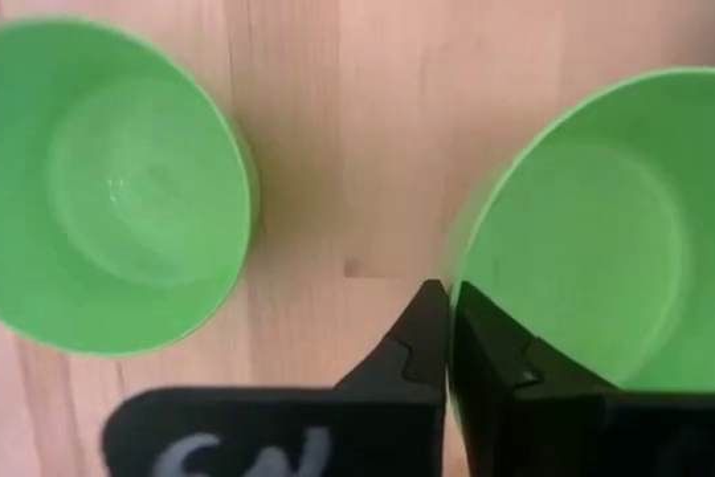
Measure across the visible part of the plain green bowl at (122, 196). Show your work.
Real span ~ 12.0 cm
Edges: (120, 32), (120, 354)
Span in the image = 354 - 32 = 322 px
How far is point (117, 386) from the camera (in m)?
0.222
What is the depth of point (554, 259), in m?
0.155
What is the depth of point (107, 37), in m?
0.145
